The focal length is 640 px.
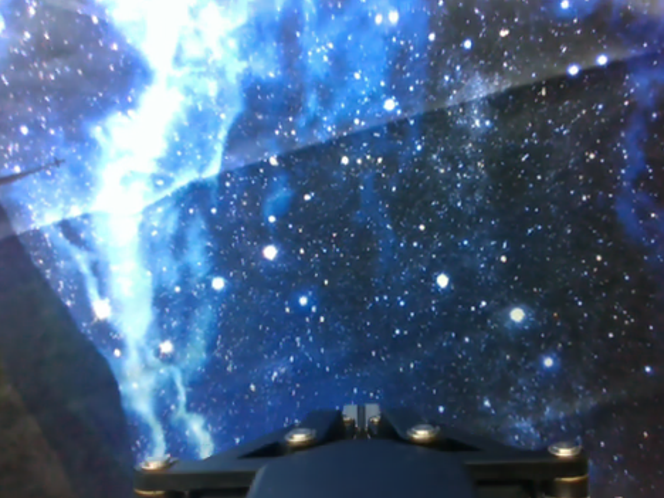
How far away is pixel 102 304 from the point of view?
43.3 cm

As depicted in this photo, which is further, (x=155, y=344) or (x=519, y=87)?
(x=155, y=344)

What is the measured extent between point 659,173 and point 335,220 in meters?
0.198

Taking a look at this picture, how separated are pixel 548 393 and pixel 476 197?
5.23 inches

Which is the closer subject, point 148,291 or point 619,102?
point 619,102

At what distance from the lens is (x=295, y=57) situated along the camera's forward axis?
15.89 inches

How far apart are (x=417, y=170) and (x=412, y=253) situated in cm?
5.1

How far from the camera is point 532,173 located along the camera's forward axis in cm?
40.7

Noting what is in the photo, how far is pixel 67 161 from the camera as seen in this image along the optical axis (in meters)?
0.420

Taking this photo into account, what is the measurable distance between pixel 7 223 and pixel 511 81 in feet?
1.029

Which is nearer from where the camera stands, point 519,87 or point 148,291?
point 519,87

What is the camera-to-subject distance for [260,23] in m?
0.402

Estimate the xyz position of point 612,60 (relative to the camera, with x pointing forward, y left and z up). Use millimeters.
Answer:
(395, -165, 111)

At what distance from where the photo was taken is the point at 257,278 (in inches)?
16.77

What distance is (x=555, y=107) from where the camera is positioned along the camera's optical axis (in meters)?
0.401

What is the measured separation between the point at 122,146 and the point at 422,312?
20.7 centimetres

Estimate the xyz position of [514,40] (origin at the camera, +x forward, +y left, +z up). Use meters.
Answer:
(0.395, -0.107, 0.123)

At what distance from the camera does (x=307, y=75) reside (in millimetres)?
405

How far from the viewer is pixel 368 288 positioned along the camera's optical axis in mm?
424

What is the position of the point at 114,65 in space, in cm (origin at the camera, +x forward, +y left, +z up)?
(41.0, 12.7, 10.8)

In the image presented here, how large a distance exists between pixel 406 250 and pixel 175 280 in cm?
14.4
